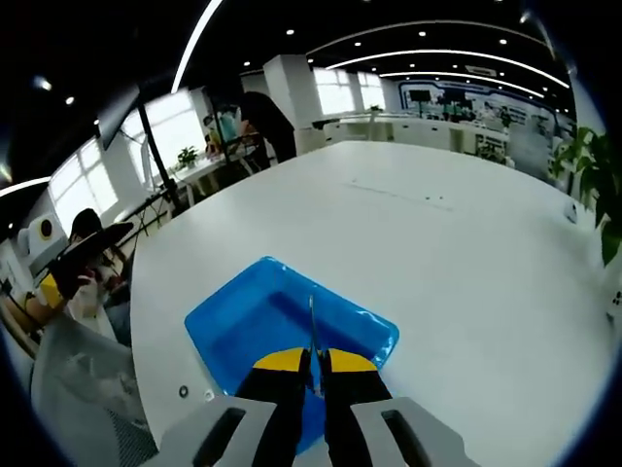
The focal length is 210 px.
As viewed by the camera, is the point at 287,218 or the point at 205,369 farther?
the point at 287,218

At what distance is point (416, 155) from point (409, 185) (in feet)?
1.08

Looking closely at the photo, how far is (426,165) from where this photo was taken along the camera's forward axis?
536mm

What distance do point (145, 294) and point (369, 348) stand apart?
409 millimetres

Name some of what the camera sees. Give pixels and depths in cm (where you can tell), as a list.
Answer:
- blue rectangular plastic container [244,311]: 22.1 cm
- slim metal tweezers [311,326]

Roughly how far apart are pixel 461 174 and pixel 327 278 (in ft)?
1.70

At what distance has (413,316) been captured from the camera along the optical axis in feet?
0.61

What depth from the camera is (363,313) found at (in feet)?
0.48

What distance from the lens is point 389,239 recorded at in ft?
0.95

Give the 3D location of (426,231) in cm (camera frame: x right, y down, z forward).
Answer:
(17.7, -2.9, 28.9)

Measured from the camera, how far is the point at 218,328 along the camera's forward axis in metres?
0.20

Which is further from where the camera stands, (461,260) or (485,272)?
(461,260)

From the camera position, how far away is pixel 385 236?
0.30 meters

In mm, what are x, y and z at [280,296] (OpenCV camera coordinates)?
(-40, 55, 238)

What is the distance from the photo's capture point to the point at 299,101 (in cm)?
332.6

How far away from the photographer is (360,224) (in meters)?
0.34

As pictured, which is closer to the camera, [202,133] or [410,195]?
[410,195]

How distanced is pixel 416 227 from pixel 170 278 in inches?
17.82
